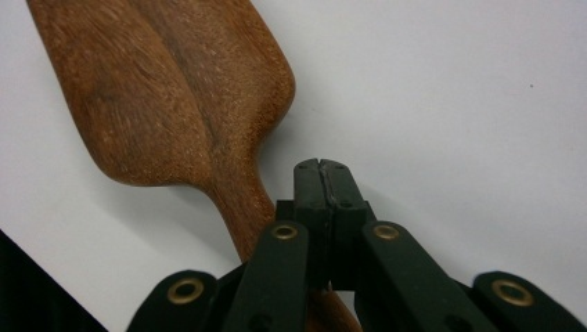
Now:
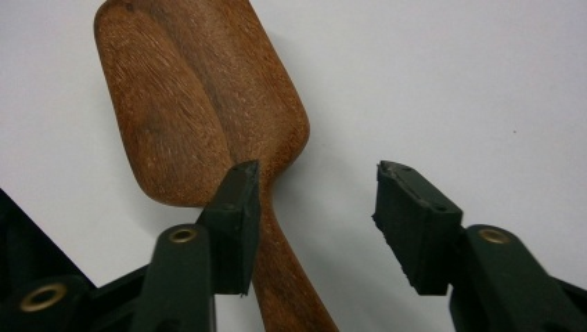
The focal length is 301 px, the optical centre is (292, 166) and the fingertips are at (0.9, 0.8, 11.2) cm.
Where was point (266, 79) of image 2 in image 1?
[238, 27]
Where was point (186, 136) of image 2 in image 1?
[146, 100]
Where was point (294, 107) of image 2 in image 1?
[274, 58]
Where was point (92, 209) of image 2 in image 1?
[49, 196]
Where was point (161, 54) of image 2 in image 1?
[106, 5]
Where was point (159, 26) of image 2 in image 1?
out of view
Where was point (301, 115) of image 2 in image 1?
[283, 67]
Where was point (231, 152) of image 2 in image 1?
[204, 115]
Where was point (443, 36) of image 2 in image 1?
out of view
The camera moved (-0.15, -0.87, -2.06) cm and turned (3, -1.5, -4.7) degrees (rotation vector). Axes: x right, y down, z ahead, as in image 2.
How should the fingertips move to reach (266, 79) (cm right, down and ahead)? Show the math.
Match in image 1: (238, 27)
Lens distortion: small
Without the rotation = (238, 27) rotated by (-3, 1.5, 4.7) degrees = (258, 43)
Disparity in y = 43 − 79 = -36 px
Pixels from centre = 43 − 166 = -123 px
Depth = (focal length × move down − pixels from centre × move ahead) / disparity = (301 × (-0.87) − (-123) × (-2.06)) / (-36) = (-261.87 − 253.38) / (-36) = -515.25 / (-36) = 14.3 cm
Right of the camera = (x − centre x) × depth / focal length = (266 − 292) × 14.3 / 301 = -1.2 cm
Down from the camera = (y − centre y) × depth / focal length = (79 − 166) × 14.3 / 301 = -4.1 cm
From the fingertips = (right, down, depth) − fingertips = (-1.2, -4.1, 14.3) − (0.9, 0.8, 11.2) = (-2.1, -4.9, 3.1) cm
Would closing now pinch that exact spot? no
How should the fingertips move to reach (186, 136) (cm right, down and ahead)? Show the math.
Match in image 1: (146, 100)
Lens distortion: small
Without the rotation = (146, 100) rotated by (-3, 1.5, 4.7) degrees = (162, 106)
Disparity in y = 106 − 136 = -30 px
Pixels from centre = 106 − 166 = -60 px
Depth = (focal length × move down − pixels from centre × move ahead) / disparity = (301 × (-0.87) − (-60) × (-2.06)) / (-30) = (-261.87 − 123.6) / (-30) = -385.47 / (-30) = 12.8 cm
Right of the camera = (x − centre x) × depth / focal length = (186 − 292) × 12.8 / 301 = -4.5 cm
Down from the camera = (y − centre y) × depth / focal length = (136 − 166) × 12.8 / 301 = -1.3 cm
From the fingertips = (right, down, depth) − fingertips = (-4.5, -1.3, 12.8) − (0.9, 0.8, 11.2) = (-5.4, -2.1, 1.6) cm
Would closing now pinch that exact spot? no
